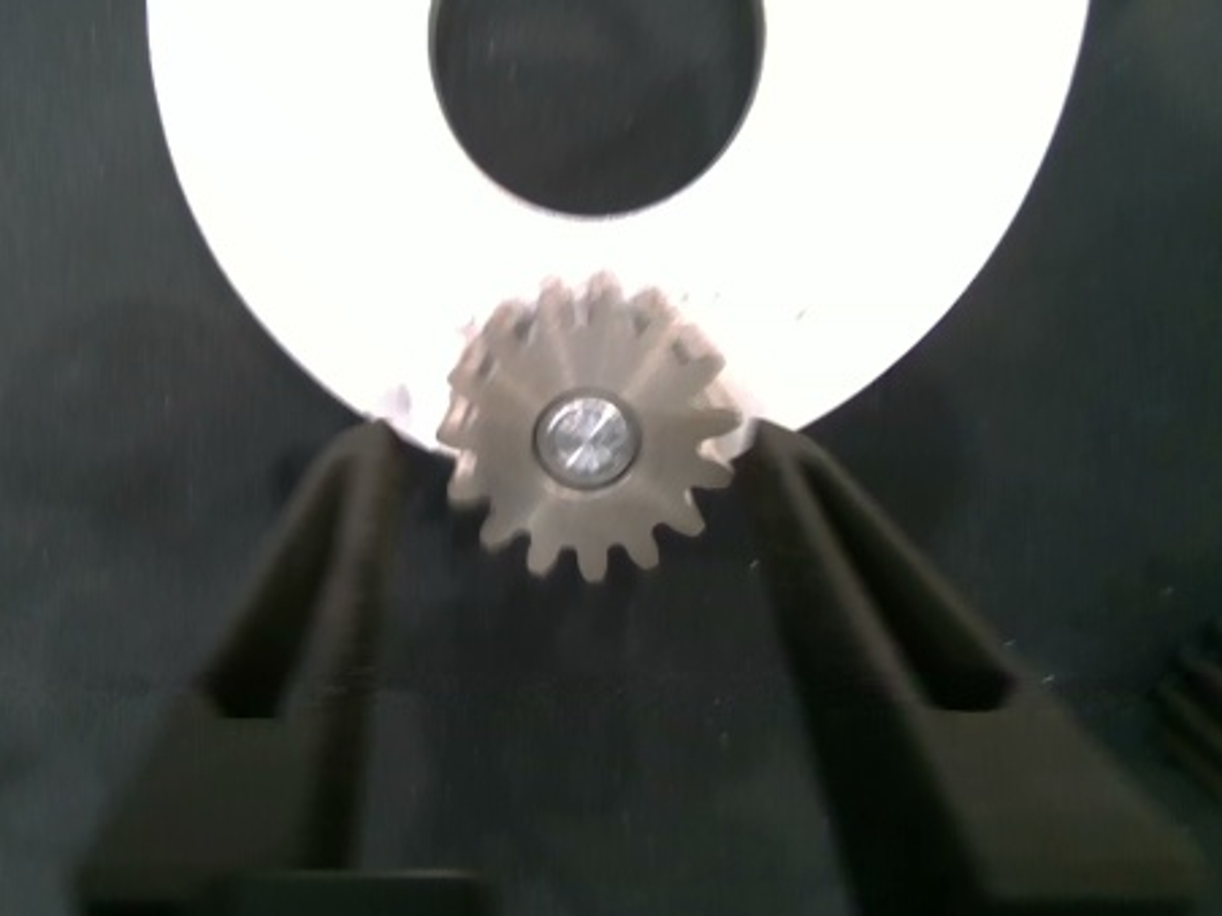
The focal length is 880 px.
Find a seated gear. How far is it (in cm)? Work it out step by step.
Location: (589, 429)
Endpoints: (566, 548), (617, 285)
Size in the image = √((617 - 566)² + (548 - 285)²) = 268 px
Real size ≈ 3.5 cm
Depth = focal length · real size / size in the image = 880 · 3.5 / 268 = 11.5 cm
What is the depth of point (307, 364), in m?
0.147
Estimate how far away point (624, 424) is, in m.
0.112
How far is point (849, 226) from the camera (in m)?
0.136
